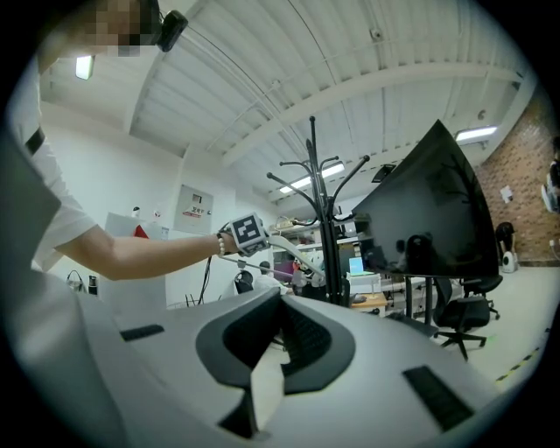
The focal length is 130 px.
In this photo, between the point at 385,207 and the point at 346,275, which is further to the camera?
the point at 346,275

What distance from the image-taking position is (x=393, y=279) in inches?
64.62

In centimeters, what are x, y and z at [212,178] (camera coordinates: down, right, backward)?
(-64.8, -96.9, -178.3)

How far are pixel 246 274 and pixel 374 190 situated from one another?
1.630 m

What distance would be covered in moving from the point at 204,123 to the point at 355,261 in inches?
104.51

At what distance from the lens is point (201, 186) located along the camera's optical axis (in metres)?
1.627

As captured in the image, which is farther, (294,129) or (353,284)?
(294,129)

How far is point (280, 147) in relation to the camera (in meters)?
1.973

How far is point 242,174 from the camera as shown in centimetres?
254.4

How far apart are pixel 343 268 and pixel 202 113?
106.66 inches

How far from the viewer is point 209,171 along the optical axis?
5.788ft

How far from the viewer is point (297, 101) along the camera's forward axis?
1259 millimetres

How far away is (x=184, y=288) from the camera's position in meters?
1.194

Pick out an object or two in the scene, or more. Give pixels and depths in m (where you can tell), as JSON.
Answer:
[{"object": "hanger", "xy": [294, 254]}, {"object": "rack", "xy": [327, 227], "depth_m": 0.429}]

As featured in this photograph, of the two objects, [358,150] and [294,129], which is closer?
[294,129]

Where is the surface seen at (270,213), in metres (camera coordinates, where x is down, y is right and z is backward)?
(-0.242, -0.180, -3.224)

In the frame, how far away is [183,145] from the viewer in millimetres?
1615

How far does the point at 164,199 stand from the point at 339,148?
2.705m
